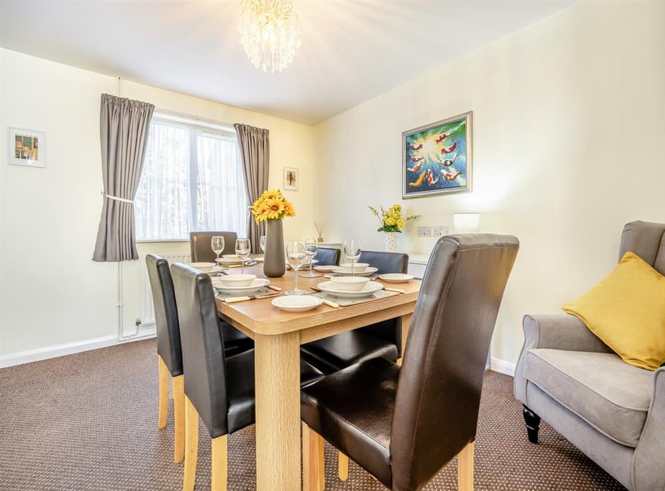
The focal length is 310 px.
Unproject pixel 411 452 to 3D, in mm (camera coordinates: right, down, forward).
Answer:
(188, 493, 738)

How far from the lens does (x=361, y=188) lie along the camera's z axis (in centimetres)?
359

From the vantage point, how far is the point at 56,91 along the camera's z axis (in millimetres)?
2637

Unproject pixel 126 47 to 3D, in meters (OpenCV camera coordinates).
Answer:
(-1.59, -1.54, 2.40)

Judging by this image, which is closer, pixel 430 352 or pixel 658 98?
pixel 430 352

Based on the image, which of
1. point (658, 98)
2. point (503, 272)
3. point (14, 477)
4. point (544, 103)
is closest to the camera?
point (503, 272)

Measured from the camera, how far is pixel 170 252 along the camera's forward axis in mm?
3197

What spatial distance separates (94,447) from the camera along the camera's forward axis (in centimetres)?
152

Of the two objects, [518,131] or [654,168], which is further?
[518,131]

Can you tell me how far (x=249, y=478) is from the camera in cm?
132

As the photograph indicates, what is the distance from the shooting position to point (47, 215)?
2607 millimetres

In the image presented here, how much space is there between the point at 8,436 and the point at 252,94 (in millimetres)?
3184

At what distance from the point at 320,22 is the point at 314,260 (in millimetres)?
1670

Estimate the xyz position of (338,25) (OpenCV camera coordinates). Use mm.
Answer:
(40, -1548, 2178)

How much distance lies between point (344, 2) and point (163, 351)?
228 centimetres

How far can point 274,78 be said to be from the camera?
292 cm

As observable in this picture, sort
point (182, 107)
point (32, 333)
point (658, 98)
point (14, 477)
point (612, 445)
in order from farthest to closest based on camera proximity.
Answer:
point (182, 107) > point (32, 333) > point (658, 98) > point (14, 477) > point (612, 445)

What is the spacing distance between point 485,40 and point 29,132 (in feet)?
12.1

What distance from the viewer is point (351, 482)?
1.30m

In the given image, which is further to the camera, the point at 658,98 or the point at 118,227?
the point at 118,227

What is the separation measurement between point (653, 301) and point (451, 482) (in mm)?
1157

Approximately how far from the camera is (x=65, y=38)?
229cm

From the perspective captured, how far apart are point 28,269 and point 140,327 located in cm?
100
